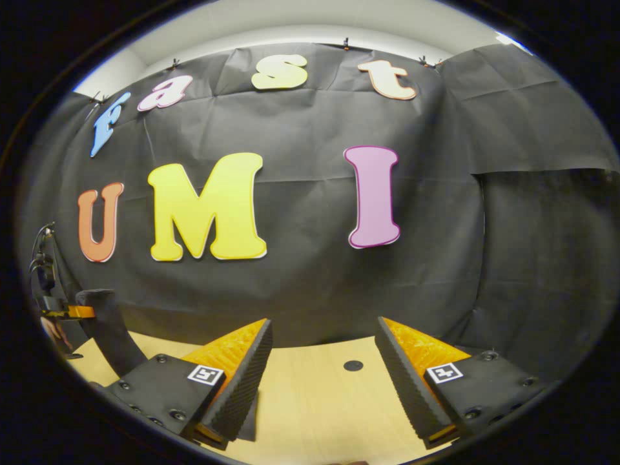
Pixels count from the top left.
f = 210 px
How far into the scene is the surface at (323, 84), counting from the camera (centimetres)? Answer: Looks like 57.4 centimetres.
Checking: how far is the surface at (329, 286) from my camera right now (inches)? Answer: 23.1 inches from the camera.
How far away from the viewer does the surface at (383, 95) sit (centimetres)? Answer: Close to 57.0 centimetres.
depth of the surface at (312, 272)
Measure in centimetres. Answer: Approximately 57.2 centimetres.
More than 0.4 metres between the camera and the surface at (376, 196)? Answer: yes
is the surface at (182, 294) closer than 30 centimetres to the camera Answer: no
